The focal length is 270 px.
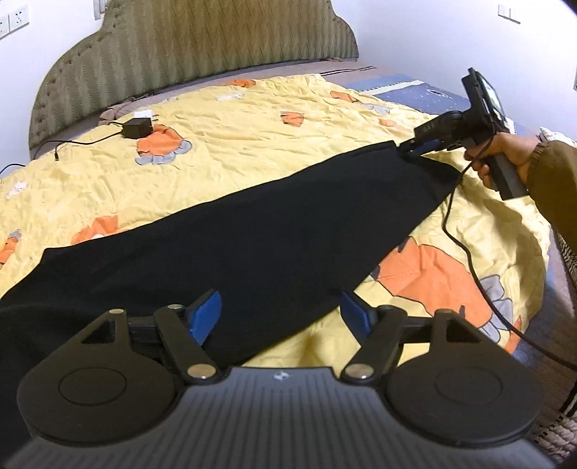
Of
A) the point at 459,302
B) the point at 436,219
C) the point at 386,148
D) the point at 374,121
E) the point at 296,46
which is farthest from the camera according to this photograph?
the point at 296,46

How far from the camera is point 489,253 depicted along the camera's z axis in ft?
0.80

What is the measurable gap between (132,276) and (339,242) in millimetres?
203

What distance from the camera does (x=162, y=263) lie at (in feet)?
0.78

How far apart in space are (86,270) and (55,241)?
0.10 metres

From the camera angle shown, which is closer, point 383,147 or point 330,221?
point 330,221

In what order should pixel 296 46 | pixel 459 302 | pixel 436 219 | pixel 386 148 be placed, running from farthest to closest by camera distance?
pixel 296 46, pixel 386 148, pixel 436 219, pixel 459 302

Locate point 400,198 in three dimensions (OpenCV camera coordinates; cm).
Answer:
(15.0, -3.8, 31.3)

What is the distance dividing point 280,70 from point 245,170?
1.14m

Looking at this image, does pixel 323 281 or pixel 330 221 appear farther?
pixel 330 221

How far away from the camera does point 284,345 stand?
18.6cm

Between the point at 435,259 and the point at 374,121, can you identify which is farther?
the point at 374,121

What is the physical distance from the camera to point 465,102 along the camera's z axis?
1.01m

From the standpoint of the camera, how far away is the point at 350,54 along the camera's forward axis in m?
1.72

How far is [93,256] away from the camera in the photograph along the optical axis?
0.24 m

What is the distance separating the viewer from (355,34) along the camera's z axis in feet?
5.44

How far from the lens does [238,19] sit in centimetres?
99.7

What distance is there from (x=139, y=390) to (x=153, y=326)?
3.7 centimetres

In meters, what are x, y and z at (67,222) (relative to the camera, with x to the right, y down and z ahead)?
(-0.297, -0.010, 0.290)

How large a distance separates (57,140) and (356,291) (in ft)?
3.64

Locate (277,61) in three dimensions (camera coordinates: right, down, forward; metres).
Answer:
(-0.020, -0.954, 1.316)

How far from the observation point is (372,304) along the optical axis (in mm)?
212

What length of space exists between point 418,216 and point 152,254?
0.979ft
